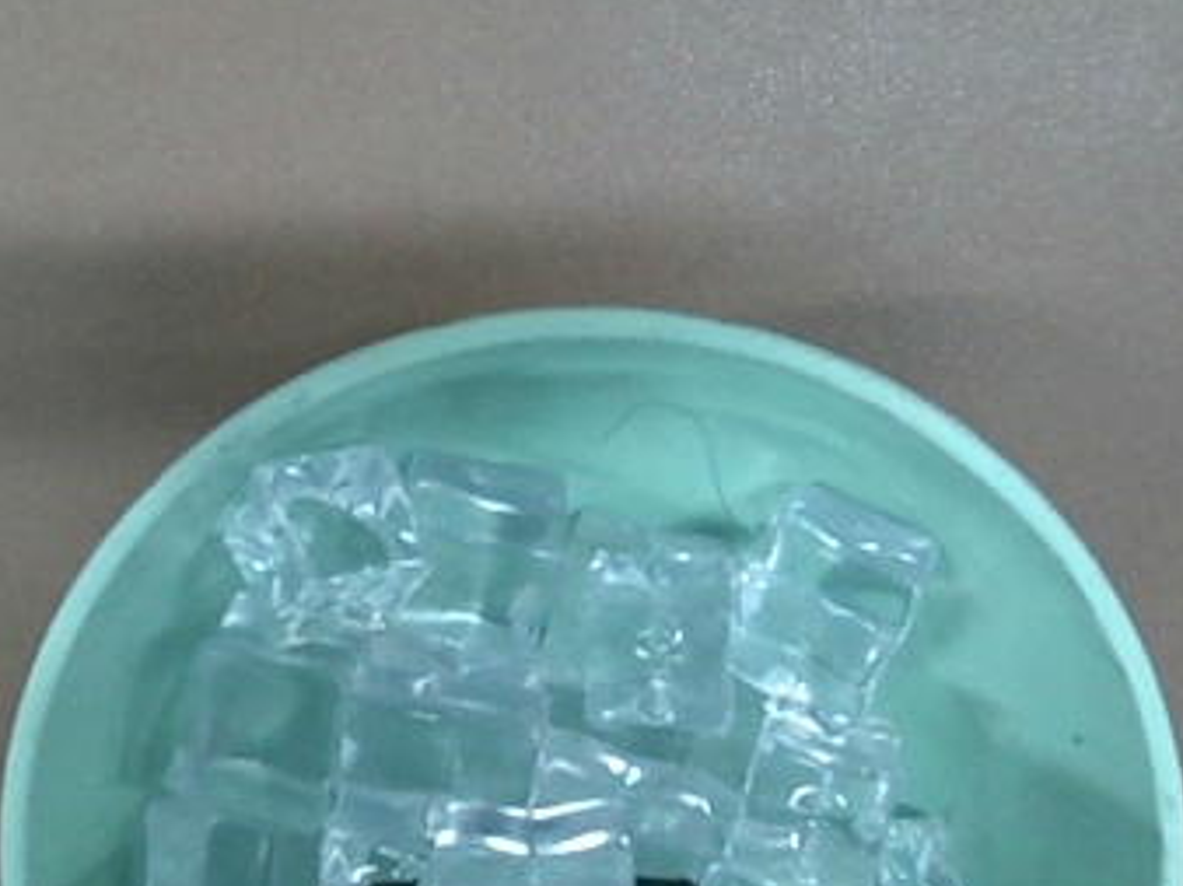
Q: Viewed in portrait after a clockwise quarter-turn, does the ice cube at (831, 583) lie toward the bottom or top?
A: Bottom
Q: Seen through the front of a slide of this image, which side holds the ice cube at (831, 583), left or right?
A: Right
